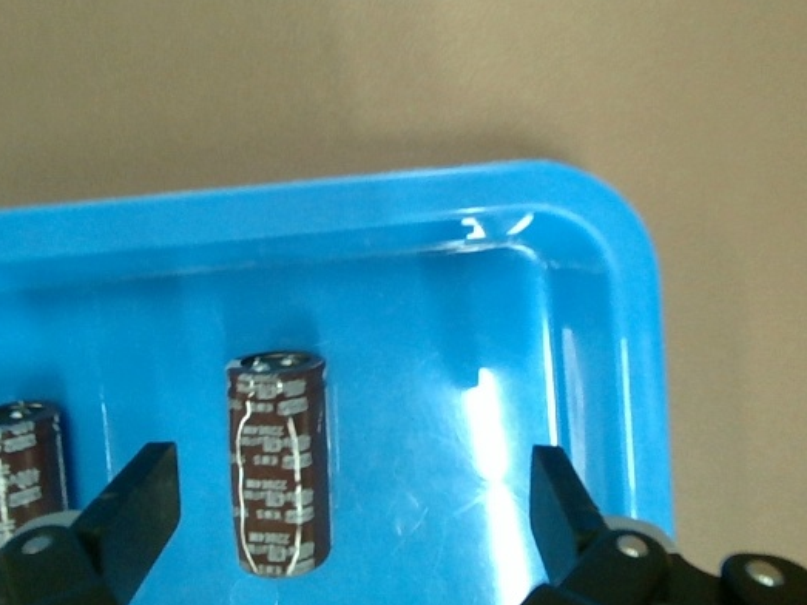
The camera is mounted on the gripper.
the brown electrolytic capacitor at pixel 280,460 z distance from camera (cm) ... 16.3
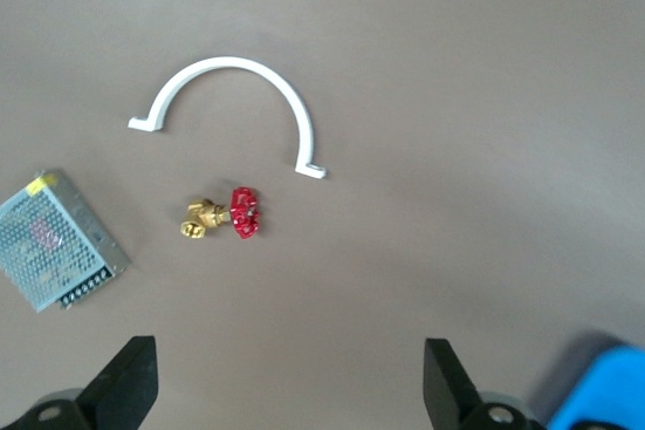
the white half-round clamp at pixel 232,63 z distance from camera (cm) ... 44.2
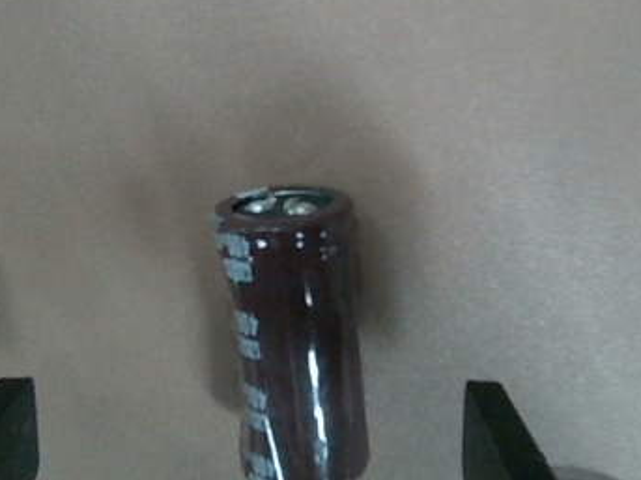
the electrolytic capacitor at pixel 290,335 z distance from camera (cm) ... 14.5
